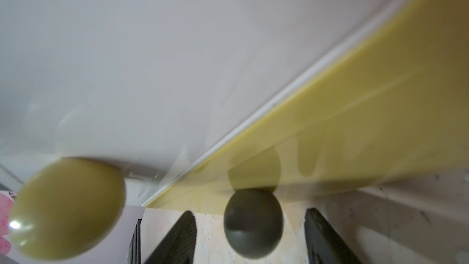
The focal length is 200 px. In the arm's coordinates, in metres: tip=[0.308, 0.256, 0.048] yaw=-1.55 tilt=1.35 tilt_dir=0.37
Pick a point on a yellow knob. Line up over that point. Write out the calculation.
Yellow knob: at (66, 210)
Going straight down, the gripper lands at: (251, 222)
Offset right in the picture ~ 0.007 m, after correcting for the viewing angle (in raw pixels, the point is left of the landing spot)
Offset up in the picture ~ -0.007 m, after correcting for the viewing angle (in raw pixels, the point is above the landing spot)
Picture right, in the arm's axes = (cos(yaw), sin(yaw)) = (cos(-1.55), sin(-1.55)) = (0.021, -1.000)
Picture up, in the arm's axes = (-sin(yaw), cos(yaw)) = (1.000, 0.021)
Move = offset right * picture right + offset up * picture up = 0.007 * (0.021, -1.000) + (-0.007) * (1.000, 0.021) = (-0.007, -0.007) m
Goal = tip + move = (0.308, 0.256) + (-0.007, -0.007) = (0.301, 0.249) m
Length of the move = sqrt((-0.007)**2 + (-0.007)**2) = 0.010 m
Lined up before the move (within 0.02 m)? 0.010 < 0.02, so yes
